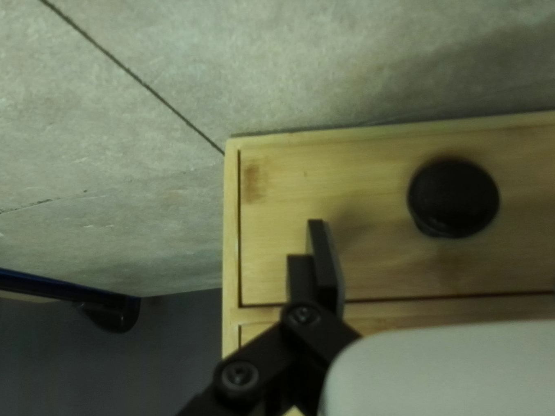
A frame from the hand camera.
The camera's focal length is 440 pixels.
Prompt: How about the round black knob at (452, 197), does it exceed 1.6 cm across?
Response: yep

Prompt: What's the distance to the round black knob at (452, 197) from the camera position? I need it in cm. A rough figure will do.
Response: 17 cm

